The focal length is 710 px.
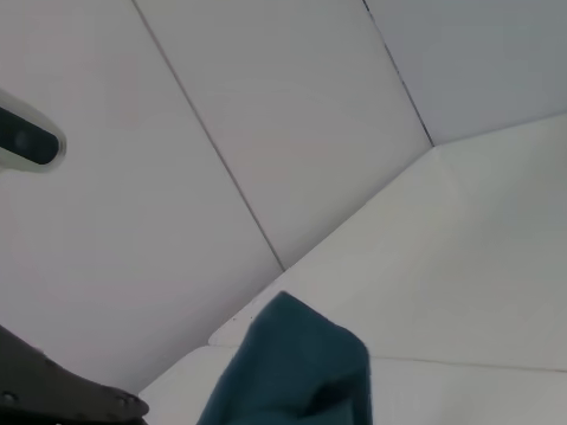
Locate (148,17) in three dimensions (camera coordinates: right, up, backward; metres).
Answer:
(-0.190, 0.275, -1.009)

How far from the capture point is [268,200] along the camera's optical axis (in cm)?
110.4

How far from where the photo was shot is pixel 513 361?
567 mm

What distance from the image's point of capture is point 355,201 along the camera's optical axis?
47.02 inches

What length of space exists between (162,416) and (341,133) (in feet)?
1.830

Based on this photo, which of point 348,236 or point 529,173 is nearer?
point 529,173

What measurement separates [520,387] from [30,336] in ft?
2.056

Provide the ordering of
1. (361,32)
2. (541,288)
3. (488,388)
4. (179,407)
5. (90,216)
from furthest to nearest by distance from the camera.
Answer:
(361,32)
(90,216)
(179,407)
(541,288)
(488,388)

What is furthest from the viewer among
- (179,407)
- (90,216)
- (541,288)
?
(90,216)

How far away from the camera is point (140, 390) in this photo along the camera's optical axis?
98.6 centimetres

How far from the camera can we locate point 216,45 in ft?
3.492

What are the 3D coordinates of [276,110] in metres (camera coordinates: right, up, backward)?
(-0.011, 0.160, -1.119)

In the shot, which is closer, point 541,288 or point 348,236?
point 541,288

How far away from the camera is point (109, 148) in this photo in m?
0.977

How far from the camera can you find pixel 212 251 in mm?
1052

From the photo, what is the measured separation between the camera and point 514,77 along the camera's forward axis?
1.105 m

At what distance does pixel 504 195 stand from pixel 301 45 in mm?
430

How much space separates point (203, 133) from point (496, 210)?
1.417ft

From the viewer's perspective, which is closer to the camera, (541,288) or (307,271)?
(541,288)

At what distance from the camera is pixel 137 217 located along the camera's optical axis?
3.267ft

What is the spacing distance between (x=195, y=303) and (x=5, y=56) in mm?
416

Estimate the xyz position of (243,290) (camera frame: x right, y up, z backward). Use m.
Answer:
(-0.060, -0.116, -1.074)

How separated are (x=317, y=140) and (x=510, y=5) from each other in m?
0.354
